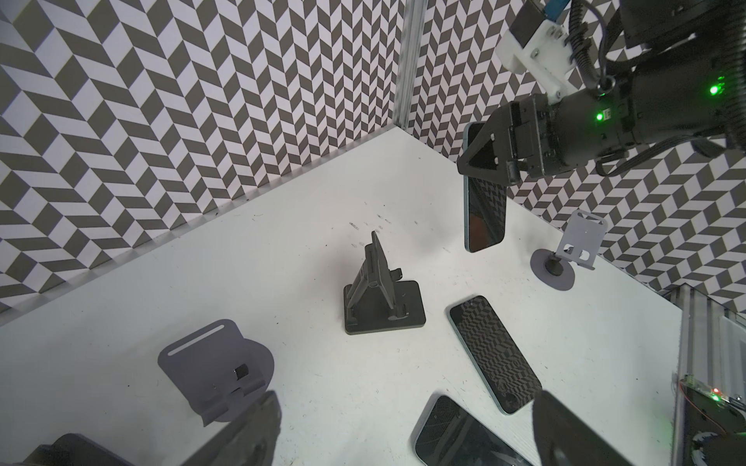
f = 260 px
- lateral correction for the phone located at (x=503, y=367): Right: 140 millimeters.
- the phone located at (x=503, y=367) ahead of fingertips along the gripper's pointing direction: 189 millimeters.
